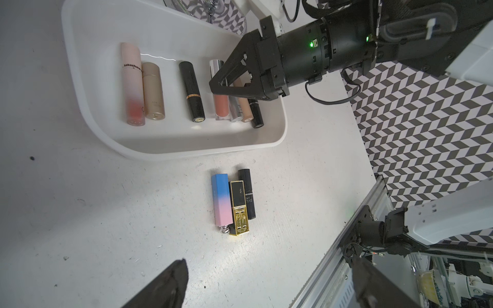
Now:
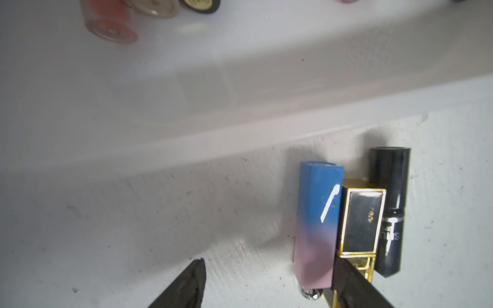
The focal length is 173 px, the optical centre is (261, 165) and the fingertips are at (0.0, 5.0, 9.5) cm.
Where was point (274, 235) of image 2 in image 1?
[200, 210]
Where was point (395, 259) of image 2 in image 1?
[253, 210]
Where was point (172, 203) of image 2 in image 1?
[147, 196]
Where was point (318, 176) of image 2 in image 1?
[218, 177]
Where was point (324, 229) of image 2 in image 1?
[225, 198]
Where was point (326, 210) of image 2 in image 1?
[224, 190]
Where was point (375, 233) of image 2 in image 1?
[243, 197]
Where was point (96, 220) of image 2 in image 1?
[96, 207]
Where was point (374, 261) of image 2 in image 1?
[246, 209]
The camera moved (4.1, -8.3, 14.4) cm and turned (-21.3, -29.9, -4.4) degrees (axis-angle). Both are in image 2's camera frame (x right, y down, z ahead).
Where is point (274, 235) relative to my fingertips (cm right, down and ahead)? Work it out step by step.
Same point in image 1: (200, 210)
Lens distortion: small
Without the rotation = (200, 210) rotated by (21.3, 29.9, 4.4) degrees = (294, 142)
Parallax in y = 142 − 235 = -93 px
Pixels from centre = 142 − 165 = -23 px
Depth = (focal length × move down − pixels from centre × move ahead) ÷ parallax = (173 × (-8.3) − (-23) × 14.4) ÷ (-93) = (-1435.9 − (-331.2)) ÷ (-93) = -1104.7 ÷ (-93) = 11.9 cm
Right of the camera ≈ 0.9 cm
Down from the camera ≈ 4.5 cm
From the fingertips = (right, down, depth) − fingertips = (0.9, 4.5, 11.9) − (0.0, 5.0, 9.5) = (0.9, -0.5, 2.4) cm
Would closing now pinch that exact spot? no
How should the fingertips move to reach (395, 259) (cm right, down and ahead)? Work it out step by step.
Same point in image 1: (253, 210)
Lens distortion: small
Without the rotation = (253, 210) rotated by (21.3, 29.9, 4.4) degrees = (349, 148)
Parallax in y = 148 − 259 = -111 px
Pixels from centre = 148 − 165 = -17 px
Depth = (focal length × move down − pixels from centre × move ahead) ÷ parallax = (173 × (-8.3) − (-17) × 14.4) ÷ (-111) = (-1435.9 − (-244.8)) ÷ (-111) = -1191.1 ÷ (-111) = 10.7 cm
Right of the camera ≈ 8.3 cm
Down from the camera ≈ 5.4 cm
From the fingertips = (right, down, depth) − fingertips = (8.3, 5.4, 10.7) − (0.0, 5.0, 9.5) = (8.3, 0.4, 1.2) cm
Would closing now pinch that exact spot? no
